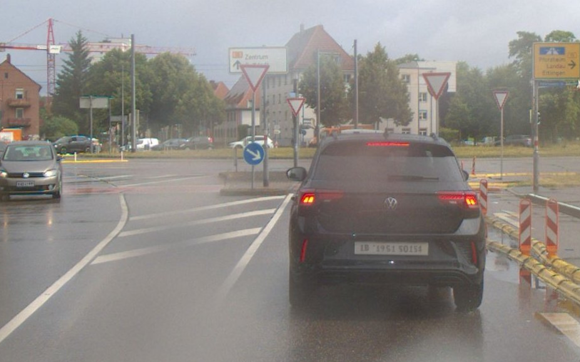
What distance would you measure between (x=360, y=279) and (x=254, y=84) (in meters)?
19.2

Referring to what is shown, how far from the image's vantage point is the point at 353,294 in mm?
8537

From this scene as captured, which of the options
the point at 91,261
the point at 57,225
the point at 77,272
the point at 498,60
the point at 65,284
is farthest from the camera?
the point at 57,225

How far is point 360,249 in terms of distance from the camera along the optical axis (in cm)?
852

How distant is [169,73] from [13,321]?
74.1ft

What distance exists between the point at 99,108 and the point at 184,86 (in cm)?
4874

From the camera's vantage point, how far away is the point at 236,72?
3128 centimetres

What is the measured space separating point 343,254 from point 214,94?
23060 millimetres

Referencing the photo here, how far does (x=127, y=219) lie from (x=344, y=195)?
12082mm

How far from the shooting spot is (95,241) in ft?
52.4

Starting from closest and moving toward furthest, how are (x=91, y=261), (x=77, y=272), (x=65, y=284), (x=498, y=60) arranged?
(x=65, y=284) → (x=77, y=272) → (x=91, y=261) → (x=498, y=60)

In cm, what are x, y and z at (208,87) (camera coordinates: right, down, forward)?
(-217, -240, 2728)

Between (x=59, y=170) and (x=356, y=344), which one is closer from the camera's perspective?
(x=356, y=344)

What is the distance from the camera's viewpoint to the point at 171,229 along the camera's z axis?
17.7 metres

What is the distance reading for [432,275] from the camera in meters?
8.49

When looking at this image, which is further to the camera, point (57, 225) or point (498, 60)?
point (57, 225)

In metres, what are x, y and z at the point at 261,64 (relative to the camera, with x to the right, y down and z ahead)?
(-0.87, -3.43, 31.29)

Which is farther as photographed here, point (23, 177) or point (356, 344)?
point (23, 177)

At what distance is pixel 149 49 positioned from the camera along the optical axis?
30811mm

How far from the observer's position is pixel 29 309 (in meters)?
9.44

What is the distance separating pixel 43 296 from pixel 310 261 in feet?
10.2

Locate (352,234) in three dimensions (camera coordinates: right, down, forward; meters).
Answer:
(0.53, 0.43, 8.59)

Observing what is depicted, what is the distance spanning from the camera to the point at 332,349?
302 inches
